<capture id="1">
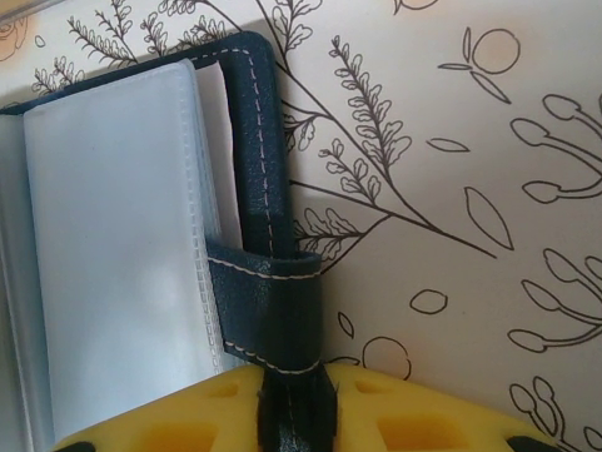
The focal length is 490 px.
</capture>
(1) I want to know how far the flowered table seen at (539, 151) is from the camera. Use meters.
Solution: 0.073
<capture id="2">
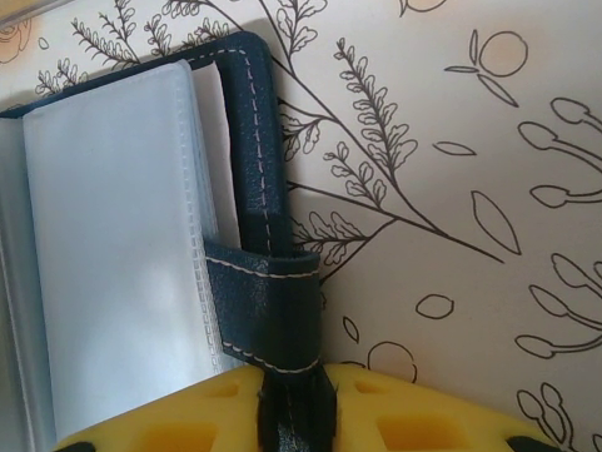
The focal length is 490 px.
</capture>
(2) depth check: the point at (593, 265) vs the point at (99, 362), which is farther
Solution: point at (99, 362)
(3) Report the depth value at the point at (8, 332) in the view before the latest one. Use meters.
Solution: 0.135
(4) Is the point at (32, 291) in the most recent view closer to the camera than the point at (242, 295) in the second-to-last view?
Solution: no
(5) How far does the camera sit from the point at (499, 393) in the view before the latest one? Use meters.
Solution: 0.080
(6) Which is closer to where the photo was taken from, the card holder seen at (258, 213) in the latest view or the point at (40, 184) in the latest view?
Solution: card holder seen at (258, 213) in the latest view
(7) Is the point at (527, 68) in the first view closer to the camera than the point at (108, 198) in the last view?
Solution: yes
